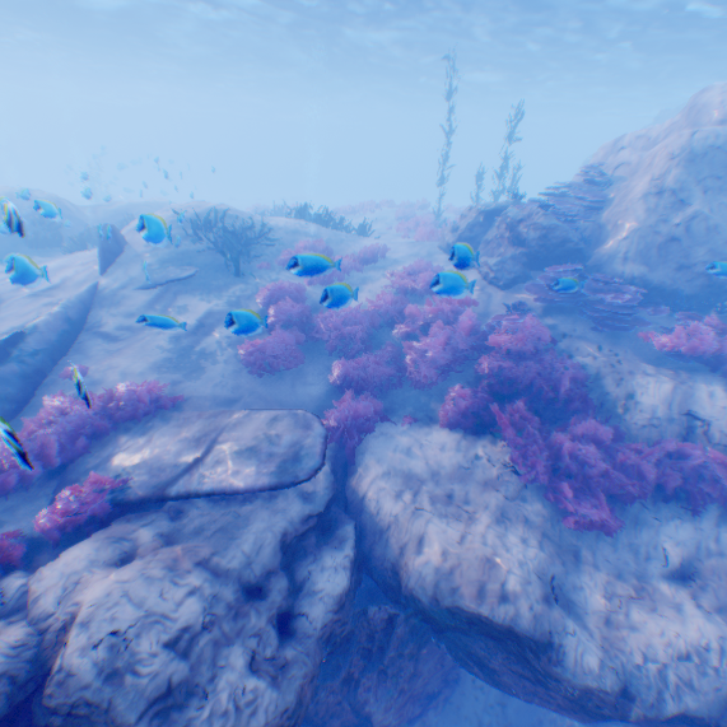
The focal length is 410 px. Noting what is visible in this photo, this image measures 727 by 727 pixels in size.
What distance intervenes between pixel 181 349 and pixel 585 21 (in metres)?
27.5

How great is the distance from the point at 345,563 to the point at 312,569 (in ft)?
1.80

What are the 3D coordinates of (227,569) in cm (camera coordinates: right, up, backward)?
(-186, -280, -558)

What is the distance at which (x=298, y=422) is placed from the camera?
22.3 ft

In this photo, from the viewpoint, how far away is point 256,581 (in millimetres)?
5732

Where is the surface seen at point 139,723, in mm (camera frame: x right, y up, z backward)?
(-2189, -3507, -4014)

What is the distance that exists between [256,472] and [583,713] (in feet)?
18.9

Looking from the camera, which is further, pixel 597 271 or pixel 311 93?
pixel 311 93

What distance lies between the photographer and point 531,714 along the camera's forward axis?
397 inches

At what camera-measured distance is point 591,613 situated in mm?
6323

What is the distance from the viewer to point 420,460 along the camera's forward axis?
8383 millimetres

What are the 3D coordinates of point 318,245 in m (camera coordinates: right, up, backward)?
(-1.67, 4.41, -15.00)

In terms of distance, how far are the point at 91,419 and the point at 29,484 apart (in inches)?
53.9

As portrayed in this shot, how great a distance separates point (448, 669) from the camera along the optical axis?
8.60 meters

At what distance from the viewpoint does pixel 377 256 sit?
14757 millimetres

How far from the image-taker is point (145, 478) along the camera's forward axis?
6281 mm

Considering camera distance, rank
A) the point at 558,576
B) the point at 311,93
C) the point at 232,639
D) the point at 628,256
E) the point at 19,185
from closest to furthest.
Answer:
the point at 232,639, the point at 558,576, the point at 628,256, the point at 311,93, the point at 19,185

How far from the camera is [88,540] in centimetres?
538

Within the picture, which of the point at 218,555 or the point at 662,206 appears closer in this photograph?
the point at 218,555

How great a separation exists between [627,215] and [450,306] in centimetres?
562

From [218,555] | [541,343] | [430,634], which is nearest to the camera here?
[218,555]

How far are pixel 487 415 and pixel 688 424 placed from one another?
375 cm

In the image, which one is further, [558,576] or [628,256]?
[628,256]
